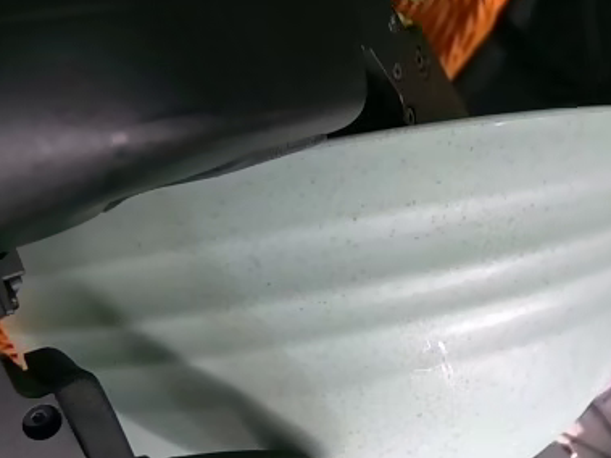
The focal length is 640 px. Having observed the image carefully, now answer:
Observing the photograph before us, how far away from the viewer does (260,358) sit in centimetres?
9.3

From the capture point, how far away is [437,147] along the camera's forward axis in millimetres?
81

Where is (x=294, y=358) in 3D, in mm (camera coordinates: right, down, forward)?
(-2, 19, 93)

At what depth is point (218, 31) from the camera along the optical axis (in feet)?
0.200

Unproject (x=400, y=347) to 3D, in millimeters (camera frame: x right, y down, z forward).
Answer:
(14, 18, 92)

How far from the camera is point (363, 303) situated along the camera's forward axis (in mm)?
88

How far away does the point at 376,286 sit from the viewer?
0.285 ft

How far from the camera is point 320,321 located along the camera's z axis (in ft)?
0.295

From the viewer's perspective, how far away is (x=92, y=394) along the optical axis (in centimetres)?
7.2

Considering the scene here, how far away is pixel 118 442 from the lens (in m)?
0.073

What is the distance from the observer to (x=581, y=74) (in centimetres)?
66.6

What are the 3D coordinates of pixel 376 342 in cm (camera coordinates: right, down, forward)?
(1.0, 1.7, 9.2)

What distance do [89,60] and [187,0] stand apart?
0.037ft
